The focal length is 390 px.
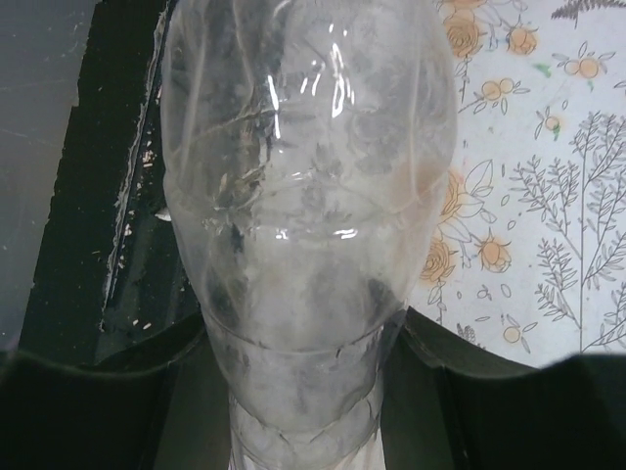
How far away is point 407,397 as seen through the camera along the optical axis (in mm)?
84

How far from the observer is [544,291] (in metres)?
0.224

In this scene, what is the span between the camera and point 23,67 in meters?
0.279

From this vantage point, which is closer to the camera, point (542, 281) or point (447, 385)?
point (447, 385)

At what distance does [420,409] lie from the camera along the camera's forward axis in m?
0.074

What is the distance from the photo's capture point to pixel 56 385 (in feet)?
0.130

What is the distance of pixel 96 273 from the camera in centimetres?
25.3

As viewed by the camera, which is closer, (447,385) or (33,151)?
(447,385)

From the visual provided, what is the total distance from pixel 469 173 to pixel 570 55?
10.0 cm

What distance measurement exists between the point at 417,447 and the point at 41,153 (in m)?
0.305

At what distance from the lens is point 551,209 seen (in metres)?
0.230

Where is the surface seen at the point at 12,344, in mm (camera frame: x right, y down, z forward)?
(-201, 70, 254)

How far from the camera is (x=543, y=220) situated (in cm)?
22.9

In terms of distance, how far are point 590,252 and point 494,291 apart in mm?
61

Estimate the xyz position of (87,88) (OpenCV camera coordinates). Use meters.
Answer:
(-0.161, -0.107, 0.271)

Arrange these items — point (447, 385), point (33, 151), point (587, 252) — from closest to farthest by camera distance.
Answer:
point (447, 385) < point (587, 252) < point (33, 151)

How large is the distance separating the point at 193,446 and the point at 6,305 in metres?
0.260

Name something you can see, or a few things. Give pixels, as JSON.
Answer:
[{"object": "bottle", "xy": [303, 196]}]
